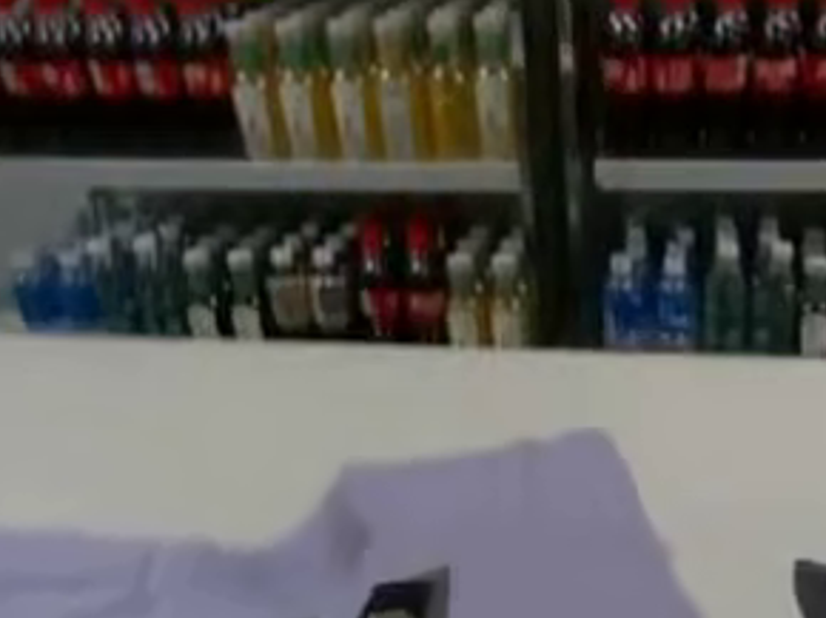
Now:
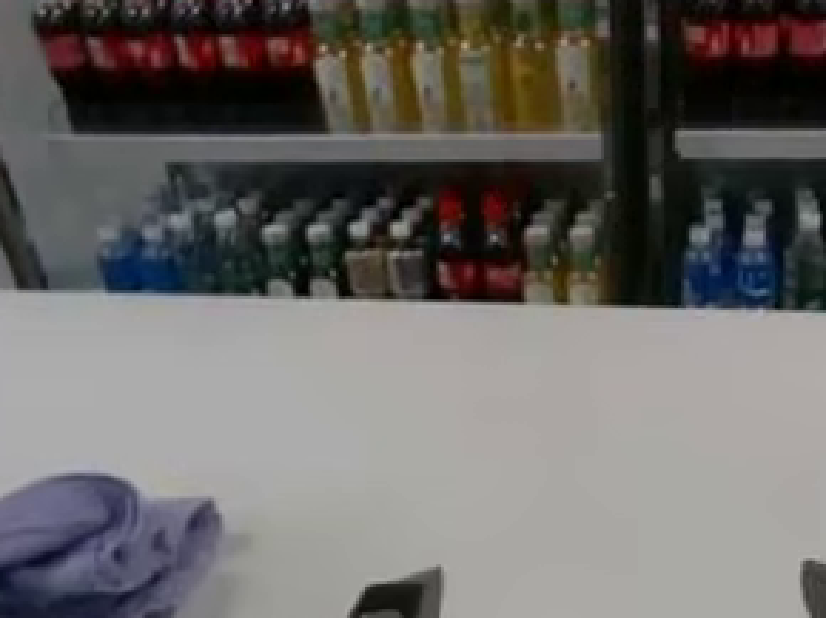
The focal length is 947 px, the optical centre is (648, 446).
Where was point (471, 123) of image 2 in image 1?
[391, 153]
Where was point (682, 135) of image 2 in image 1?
[601, 166]
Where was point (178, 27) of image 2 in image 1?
[92, 52]
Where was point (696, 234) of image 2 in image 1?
[617, 263]
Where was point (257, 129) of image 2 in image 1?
[175, 156]
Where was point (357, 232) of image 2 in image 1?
[279, 258]
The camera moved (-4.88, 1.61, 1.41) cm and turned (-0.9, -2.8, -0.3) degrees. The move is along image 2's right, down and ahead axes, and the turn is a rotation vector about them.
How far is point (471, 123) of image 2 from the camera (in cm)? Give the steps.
Match in image 1: (391, 153)
Lens distortion: small
Without the rotation = (391, 153) rotated by (0.9, 2.8, 0.3) degrees = (440, 139)
Shift in x = 440 − 471 = -31 px
Pixels from centre = 440 − 648 = -208 px
Depth = (focal length × move right − pixels from centre × move ahead) / shift = (947 × (-4.88) − (-208) × 1.41) / (-31) = (-4621.36 − (-293.28)) / (-31) = -4328.08 / (-31) = 139.6 cm
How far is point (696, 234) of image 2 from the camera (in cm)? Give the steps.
Match in image 1: (617, 263)
Lens distortion: small
Without the rotation = (617, 263) rotated by (0.9, 2.8, 0.3) degrees = (664, 248)
Shift in x = 664 − 696 = -32 px
Pixels from centre = 664 − 648 = 16 px
Depth = (focal length × move right − pixels from centre × move ahead) / shift = (947 × (-4.88) − 16 × 1.41) / (-32) = (-4621.36 − 22.56) / (-32) = -4643.92 / (-32) = 145.1 cm
